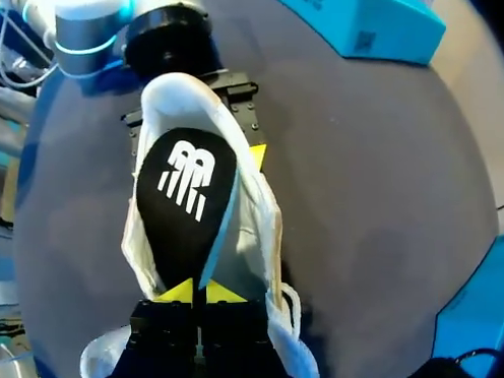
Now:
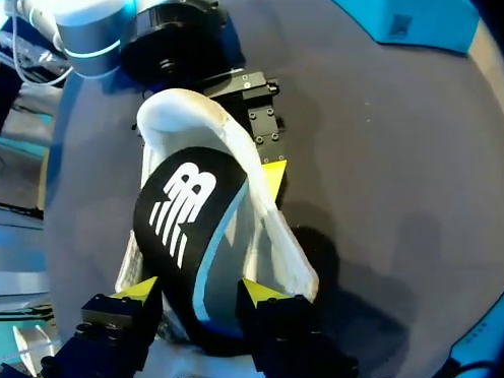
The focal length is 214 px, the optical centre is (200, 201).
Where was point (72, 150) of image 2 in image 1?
[48, 149]
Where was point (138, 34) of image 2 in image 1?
[147, 27]
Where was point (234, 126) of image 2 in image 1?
[225, 110]
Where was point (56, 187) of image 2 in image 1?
[29, 186]
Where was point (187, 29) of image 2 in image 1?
[188, 29]
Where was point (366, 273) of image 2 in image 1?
[343, 251]
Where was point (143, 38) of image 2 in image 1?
[151, 31]
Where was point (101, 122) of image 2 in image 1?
[79, 122]
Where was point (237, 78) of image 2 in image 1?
[223, 76]
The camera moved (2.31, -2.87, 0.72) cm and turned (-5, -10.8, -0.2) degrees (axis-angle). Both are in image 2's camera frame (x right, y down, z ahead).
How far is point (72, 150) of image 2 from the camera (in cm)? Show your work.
Same point in image 1: (48, 149)
Lens distortion: too large to triangulate
Depth by eye ≈ 33.9 cm
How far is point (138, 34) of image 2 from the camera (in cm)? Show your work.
Same point in image 1: (147, 27)
Lens distortion: too large to triangulate
Depth by eye ≈ 9.5 cm
